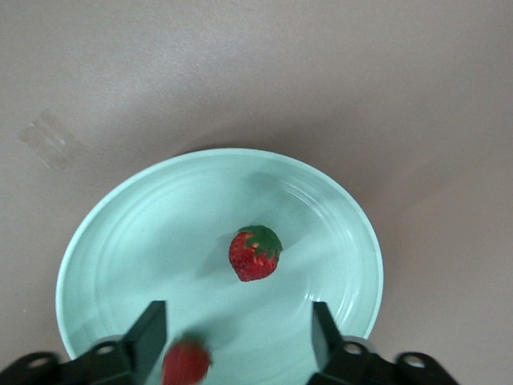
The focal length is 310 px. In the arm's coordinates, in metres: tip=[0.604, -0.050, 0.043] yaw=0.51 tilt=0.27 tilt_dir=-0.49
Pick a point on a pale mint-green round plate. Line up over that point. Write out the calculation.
Pale mint-green round plate: at (152, 242)
Where the gripper would land: (233, 267)
Offset right in the image ~ -0.050 m
Offset up in the image ~ 0.023 m
Image right, in the arm's axes = (cos(yaw), sin(yaw)) = (cos(0.51), sin(0.51)) = (0.873, 0.488)
Image up, in the arm's axes = (-sin(yaw), cos(yaw)) = (-0.488, 0.873)
Move = offset right * image right + offset up * image up = -0.050 * (0.873, 0.488) + 0.023 * (-0.488, 0.873) = (-0.055, -0.004) m
New position = tip + move = (0.604, -0.050) + (-0.055, -0.004) = (0.549, -0.054) m
Distance to move = sqrt((-0.055)**2 + (-0.004)**2) = 0.055 m
Lined up to begin with (within 0.02 m)? 0.055 >= 0.02, so no
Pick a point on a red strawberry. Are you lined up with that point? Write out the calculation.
Red strawberry: at (255, 248)
Where the gripper would land: (233, 267)
Offset right in the image ~ 0.012 m
Offset up in the image ~ 0.025 m
Image right, in the arm's axes = (cos(yaw), sin(yaw)) = (cos(0.51), sin(0.51)) = (0.873, 0.488)
Image up, in the arm's axes = (-sin(yaw), cos(yaw)) = (-0.488, 0.873)
Move = offset right * image right + offset up * image up = 0.012 * (0.873, 0.488) + 0.025 * (-0.488, 0.873) = (-0.002, 0.028) m
New position = tip + move = (0.604, -0.050) + (-0.002, 0.028) = (0.602, -0.022) m
Distance to move = sqrt((-0.002)**2 + 0.028**2) = 0.028 m
Lined up (within 0.02 m)? 0.028 >= 0.02, so no
